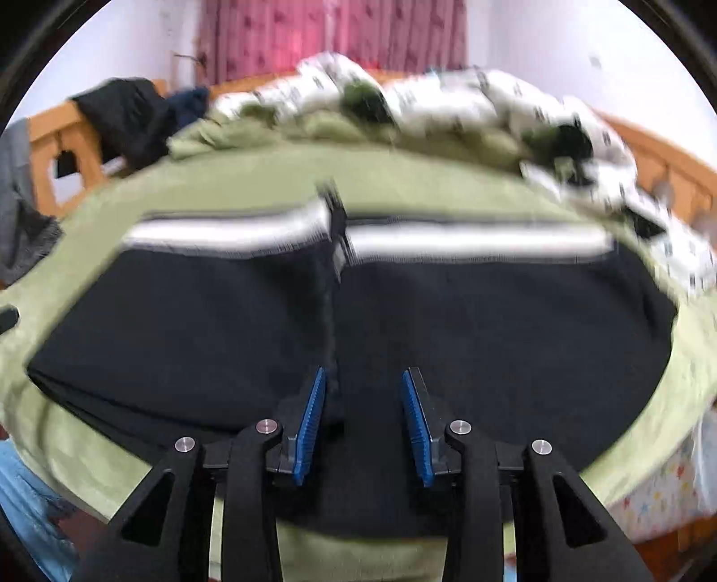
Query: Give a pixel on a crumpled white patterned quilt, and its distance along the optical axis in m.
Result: (471, 103), 0.515 metres
